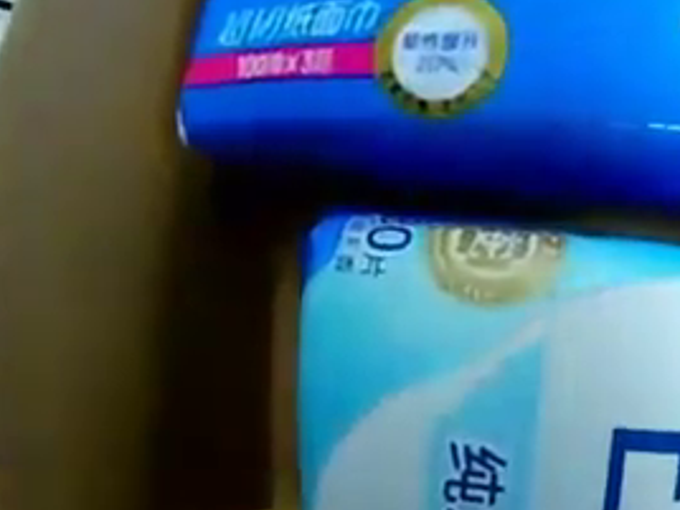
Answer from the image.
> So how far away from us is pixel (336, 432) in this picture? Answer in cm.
About 6.8 cm.
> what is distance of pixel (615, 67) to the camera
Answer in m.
About 0.056 m.
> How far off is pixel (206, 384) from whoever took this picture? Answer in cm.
About 11.2 cm.
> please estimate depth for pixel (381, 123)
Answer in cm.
About 7.1 cm.
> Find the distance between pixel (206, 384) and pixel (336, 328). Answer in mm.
About 54 mm.
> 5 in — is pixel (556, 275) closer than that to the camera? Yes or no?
Yes.
